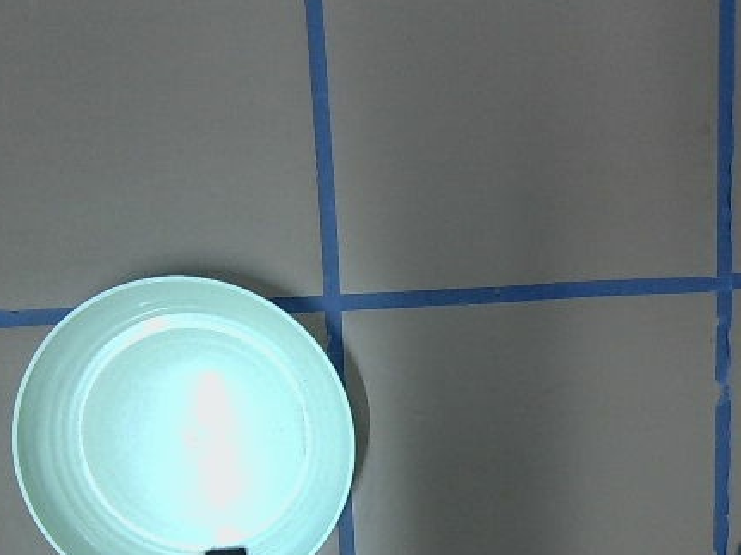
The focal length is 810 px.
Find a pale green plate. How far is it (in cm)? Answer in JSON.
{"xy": [183, 418], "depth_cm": 48.2}
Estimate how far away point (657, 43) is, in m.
0.464
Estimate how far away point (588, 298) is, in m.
0.486
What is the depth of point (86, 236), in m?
0.468
